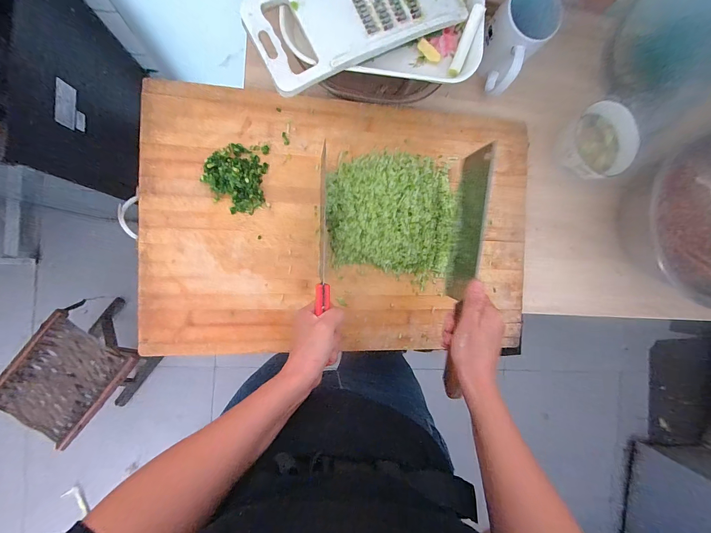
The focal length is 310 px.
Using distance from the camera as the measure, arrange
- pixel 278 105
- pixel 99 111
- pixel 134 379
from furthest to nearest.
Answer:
1. pixel 134 379
2. pixel 99 111
3. pixel 278 105

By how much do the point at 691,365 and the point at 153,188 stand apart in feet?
6.893

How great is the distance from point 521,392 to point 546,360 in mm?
205

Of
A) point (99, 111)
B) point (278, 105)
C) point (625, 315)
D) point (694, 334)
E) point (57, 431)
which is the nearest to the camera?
point (278, 105)

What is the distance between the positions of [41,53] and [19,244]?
2.952 feet

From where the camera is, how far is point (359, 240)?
1.430 feet

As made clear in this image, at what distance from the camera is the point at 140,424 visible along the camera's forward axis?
111.7 centimetres

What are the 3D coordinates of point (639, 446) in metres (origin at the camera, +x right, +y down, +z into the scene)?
(1.286, 0.815, 1.388)

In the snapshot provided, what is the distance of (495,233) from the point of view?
1.587 feet

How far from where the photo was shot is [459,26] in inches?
15.96

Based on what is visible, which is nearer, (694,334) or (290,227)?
(290,227)

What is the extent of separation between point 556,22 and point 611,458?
6.114ft

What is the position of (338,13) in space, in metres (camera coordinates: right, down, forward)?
(-0.019, -0.286, 0.346)

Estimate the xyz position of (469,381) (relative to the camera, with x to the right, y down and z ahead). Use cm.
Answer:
(11.8, 12.0, 31.9)

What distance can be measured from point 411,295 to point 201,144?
1.207 feet

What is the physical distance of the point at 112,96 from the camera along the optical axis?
2.113ft

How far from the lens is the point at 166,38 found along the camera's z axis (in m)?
0.619

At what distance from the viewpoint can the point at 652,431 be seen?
1.442m

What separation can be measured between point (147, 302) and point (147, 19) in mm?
548

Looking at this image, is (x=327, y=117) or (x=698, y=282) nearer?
(x=327, y=117)

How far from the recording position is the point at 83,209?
3.431 feet

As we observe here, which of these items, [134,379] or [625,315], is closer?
[625,315]

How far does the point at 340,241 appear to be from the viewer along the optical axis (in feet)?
1.434
